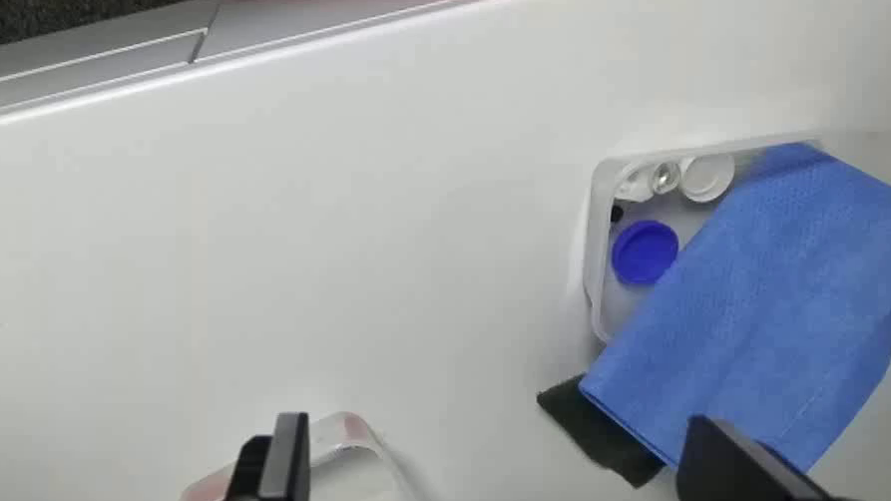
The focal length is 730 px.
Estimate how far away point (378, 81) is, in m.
0.369
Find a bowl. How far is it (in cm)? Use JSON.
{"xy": [600, 226], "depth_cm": 42.0}
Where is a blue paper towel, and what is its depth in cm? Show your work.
Pixel: (786, 305)
Edge pixels: (667, 464), (880, 182)
Apparent span = sqrt((880 - 667)^2 + (464 - 182)^2) = 353 px
True span ≈ 19.2 cm
Distance from the camera = focal length * true span / apparent span = 730 * 19.2 / 353 = 39.7 cm
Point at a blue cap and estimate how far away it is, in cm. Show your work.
Pixel: (646, 251)
Edge pixels: (617, 278), (669, 226)
Apparent span = sqrt((669 - 617)^2 + (278 - 226)^2) = 74 px
True span ≈ 4.1 cm
Distance from the camera = focal length * true span / apparent span = 730 * 4.1 / 74 = 40.4 cm
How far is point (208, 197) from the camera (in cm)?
38.7
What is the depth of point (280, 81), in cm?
36.2
